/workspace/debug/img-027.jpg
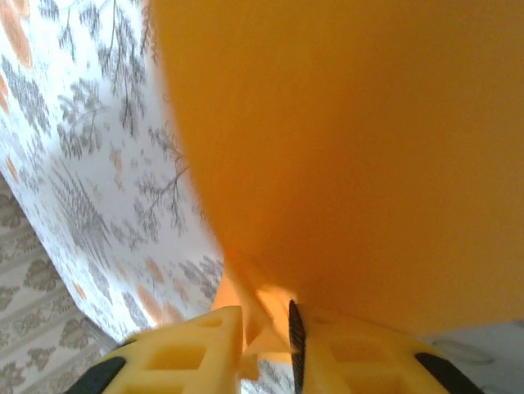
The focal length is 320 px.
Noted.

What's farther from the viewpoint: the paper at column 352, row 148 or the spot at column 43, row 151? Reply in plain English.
From the camera's viewpoint, the farther of the paper at column 352, row 148 and the spot at column 43, row 151 is the spot at column 43, row 151.

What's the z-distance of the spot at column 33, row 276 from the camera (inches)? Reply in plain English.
The photo places the spot at column 33, row 276 at a depth of 24.3 inches.

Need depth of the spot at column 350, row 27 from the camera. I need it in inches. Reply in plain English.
From where the picture was taken, the spot at column 350, row 27 is about 2.2 inches away.

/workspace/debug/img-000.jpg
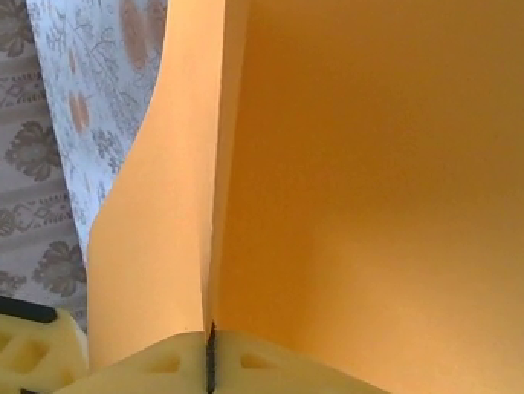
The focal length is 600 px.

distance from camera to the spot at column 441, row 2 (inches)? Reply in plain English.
The spot at column 441, row 2 sits 4.1 inches from the camera.

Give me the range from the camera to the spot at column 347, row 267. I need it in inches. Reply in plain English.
The camera sees the spot at column 347, row 267 at a depth of 5.0 inches.

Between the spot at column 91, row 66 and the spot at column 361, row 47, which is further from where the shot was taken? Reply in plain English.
Comparing how far the spot at column 361, row 47 and the spot at column 91, row 66 are from the camera, the farther is the spot at column 91, row 66.

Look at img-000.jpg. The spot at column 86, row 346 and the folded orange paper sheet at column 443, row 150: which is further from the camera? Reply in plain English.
Looking at the spot at column 86, row 346 and the folded orange paper sheet at column 443, row 150, the one further back is the spot at column 86, row 346.

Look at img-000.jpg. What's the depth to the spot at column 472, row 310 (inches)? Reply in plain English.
The spot at column 472, row 310 appears at a camera distance of 4.4 inches.

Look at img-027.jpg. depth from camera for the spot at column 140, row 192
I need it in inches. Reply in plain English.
From the look of it, the spot at column 140, row 192 is 6.1 inches from the camera.

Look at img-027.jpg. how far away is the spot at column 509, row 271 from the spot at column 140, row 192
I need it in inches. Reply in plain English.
A string stretched from the spot at column 140, row 192 to the spot at column 509, row 271 would measure 5.7 inches.

